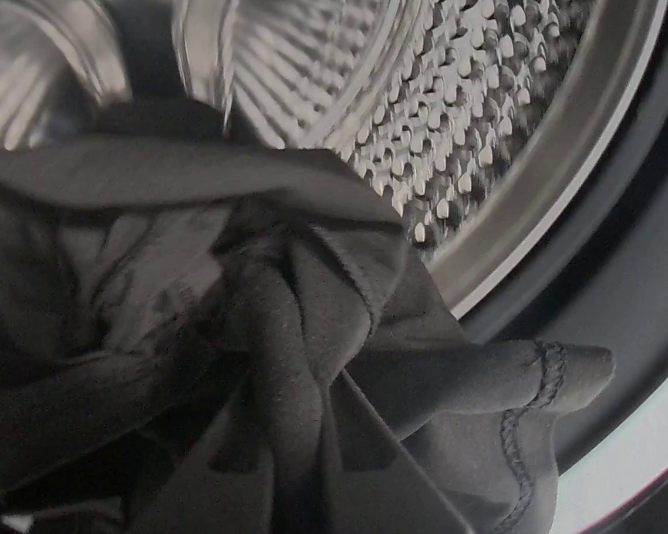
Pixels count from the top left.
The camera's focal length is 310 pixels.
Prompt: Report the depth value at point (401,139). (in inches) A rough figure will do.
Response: It's roughly 11 inches from the lens.

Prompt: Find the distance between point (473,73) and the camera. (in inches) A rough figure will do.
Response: Looks like 8 inches.

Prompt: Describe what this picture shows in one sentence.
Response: A close-up of dark, crumpled fabric with visible stitching at the opening of a washing machine or dryer, with its shiny metal drum behind.

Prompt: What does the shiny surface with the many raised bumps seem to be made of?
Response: Shiny metal

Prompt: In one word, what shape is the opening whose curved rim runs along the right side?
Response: Round

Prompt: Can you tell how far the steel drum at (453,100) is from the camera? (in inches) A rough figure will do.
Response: Somewhere near 9 inches.

